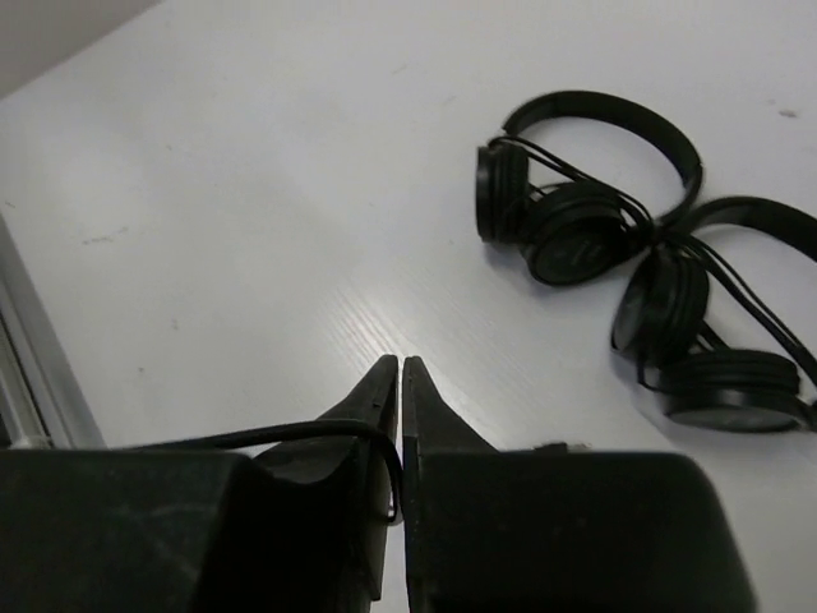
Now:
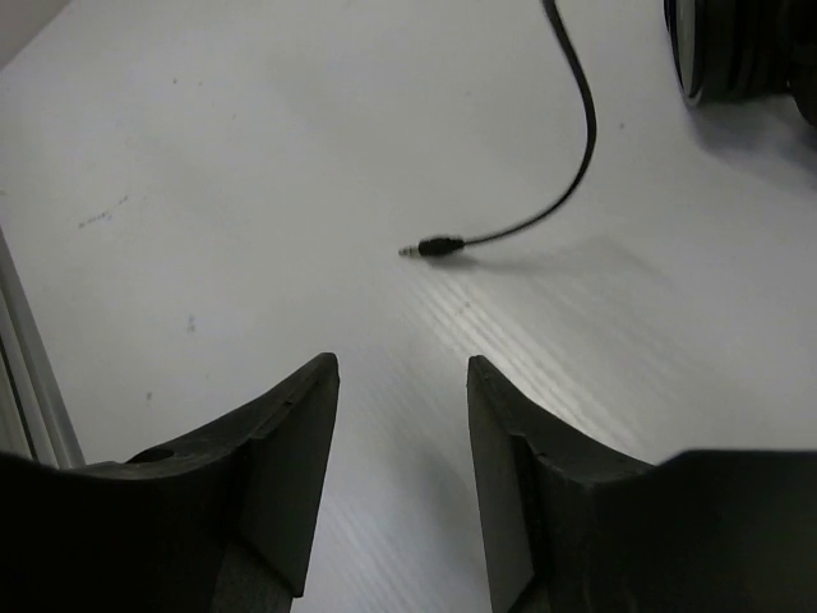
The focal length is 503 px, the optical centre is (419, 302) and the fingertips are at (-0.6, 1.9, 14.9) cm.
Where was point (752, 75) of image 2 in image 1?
[501, 236]
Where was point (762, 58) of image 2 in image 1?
[502, 232]
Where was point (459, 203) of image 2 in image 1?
[366, 265]
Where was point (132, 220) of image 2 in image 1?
[130, 246]
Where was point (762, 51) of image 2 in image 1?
[502, 229]
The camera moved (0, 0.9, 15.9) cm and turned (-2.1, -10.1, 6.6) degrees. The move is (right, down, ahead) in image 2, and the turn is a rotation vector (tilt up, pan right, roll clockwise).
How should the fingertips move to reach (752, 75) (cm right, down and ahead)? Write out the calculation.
Same point in image 1: (501, 236)
Lens distortion: small
With the camera's turn undone = (501, 236) rotated by (2.1, 10.1, -6.6) degrees = (586, 199)
Parallax in x = 586 - 752 = -166 px
Pixels from centre = 586 - 419 = 167 px
Depth = (focal length * move right - pixels from centre * move ahead) / parallax = (503 * 0 - 167 * 15.9) / (-166) = (0 - 2655.3) / (-166) = -2655.3 / (-166) = 16.0 cm
Right of the camera = (x - centre x) * depth / focal length = (752 - 419) * 16.0 / 503 = 10.6 cm
Down from the camera = (y - centre y) * depth / focal length = (75 - 302) * 16.0 / 503 = -7.2 cm
Offset = (right, down, depth) - fingertips = (10.6, -7.2, 16.0) - (-0.6, 1.9, 14.9) = (11.2, -9.1, 1.1) cm
Between the fingers? no
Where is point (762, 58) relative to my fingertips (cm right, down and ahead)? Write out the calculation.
Same point in image 1: (502, 232)
Lens distortion: small
With the camera's turn undone = (502, 232) rotated by (2.1, 10.1, -6.6) degrees = (587, 195)
Parallax in x = 587 - 762 = -175 px
Pixels from centre = 587 - 419 = 168 px
Depth = (focal length * move right - pixels from centre * move ahead) / parallax = (503 * 0 - 168 * 15.9) / (-175) = (0 - 2671.2) / (-175) = -2671.2 / (-175) = 15.3 cm
Right of the camera ~ 10.6 cm
Down from the camera ~ -7.6 cm
Offset = (right, down, depth) - fingertips = (10.6, -7.6, 15.3) - (-0.6, 1.9, 14.9) = (11.2, -9.5, 0.4) cm
Between the fingers? no
